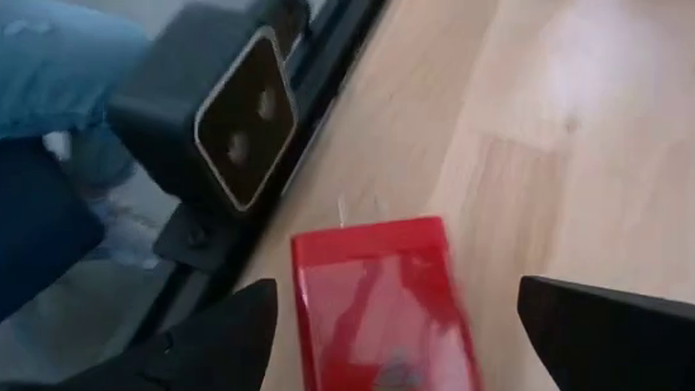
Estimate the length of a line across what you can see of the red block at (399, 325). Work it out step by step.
Physical size ≈ 4.4 cm
Opposite edges: (299, 342), (463, 316)
Size in pixels = sqrt((463 - 299)^2 + (342 - 316)^2) = 166 px
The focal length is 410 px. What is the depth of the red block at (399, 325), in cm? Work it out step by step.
Depth = focal length * physical size / size in pixels = 410 * 4.4 / 166 = 10.9 cm
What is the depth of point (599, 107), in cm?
17.8
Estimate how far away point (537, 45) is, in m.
0.194
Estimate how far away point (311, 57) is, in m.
0.181
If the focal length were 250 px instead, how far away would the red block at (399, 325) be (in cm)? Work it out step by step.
Depth = focal length * physical size / size in pixels = 250 * 4.4 / 166 = 6.6 cm
